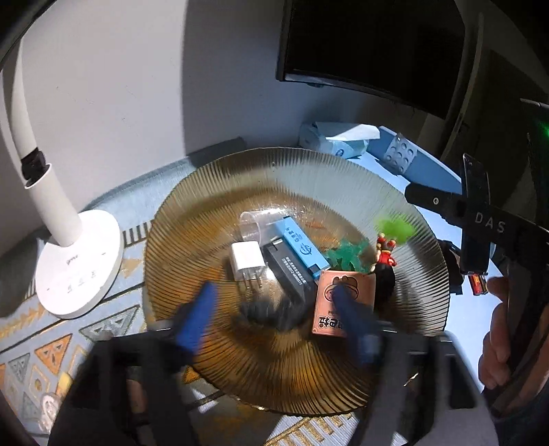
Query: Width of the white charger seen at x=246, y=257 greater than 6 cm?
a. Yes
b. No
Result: b
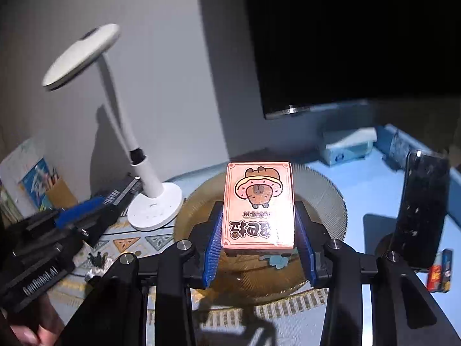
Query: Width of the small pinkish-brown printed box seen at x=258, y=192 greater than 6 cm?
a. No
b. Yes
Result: a
